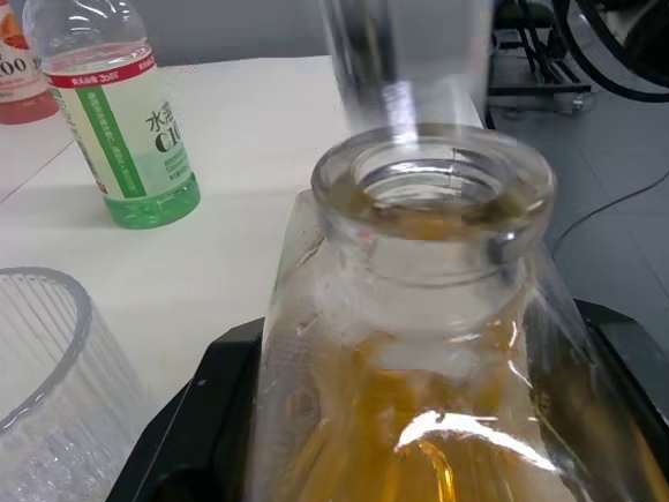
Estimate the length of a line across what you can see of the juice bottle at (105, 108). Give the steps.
Actual size ≈ 6.1 cm
Endpoints: (69, 123), (165, 86)
Apparent size = √((165 - 69)² + (123 - 86)²) = 103 px
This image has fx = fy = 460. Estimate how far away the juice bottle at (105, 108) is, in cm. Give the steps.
Depth = focal length · actual size / apparent size = 460 · 6.1 / 103 = 27.2 cm
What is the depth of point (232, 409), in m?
0.064
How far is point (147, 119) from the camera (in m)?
0.278
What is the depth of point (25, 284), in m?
0.127
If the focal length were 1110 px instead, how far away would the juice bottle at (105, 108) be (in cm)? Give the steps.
Depth = focal length · actual size / apparent size = 1110 · 6.1 / 103 = 65.7 cm
